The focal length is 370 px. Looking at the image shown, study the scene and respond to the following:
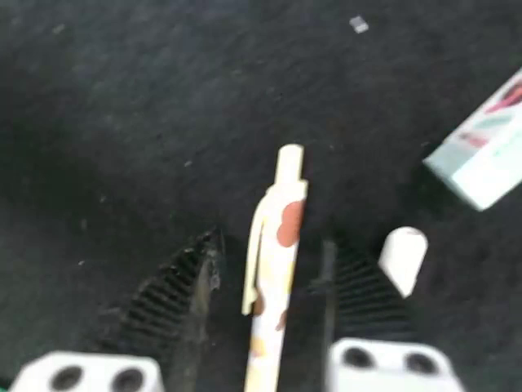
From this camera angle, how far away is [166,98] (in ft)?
0.355

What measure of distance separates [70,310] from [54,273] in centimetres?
1.6

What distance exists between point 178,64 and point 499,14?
0.089m

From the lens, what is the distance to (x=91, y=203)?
120 mm

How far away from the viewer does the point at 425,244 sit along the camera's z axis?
11.8 centimetres

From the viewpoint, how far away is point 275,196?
0.118 m

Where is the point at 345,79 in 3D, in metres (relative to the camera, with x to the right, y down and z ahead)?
(0.026, -0.033, 0.106)

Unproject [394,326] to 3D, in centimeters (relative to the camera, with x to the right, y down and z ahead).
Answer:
(3.2, 3.1, 8.6)

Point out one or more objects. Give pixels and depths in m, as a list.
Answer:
- eraser (482, 166): 0.103 m

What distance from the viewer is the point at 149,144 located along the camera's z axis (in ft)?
0.371

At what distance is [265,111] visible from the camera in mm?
110

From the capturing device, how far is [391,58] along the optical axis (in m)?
0.104

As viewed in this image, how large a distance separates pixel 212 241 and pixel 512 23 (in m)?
0.107

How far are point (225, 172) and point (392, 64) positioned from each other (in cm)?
5.8

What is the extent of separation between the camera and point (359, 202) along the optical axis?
4.74 inches
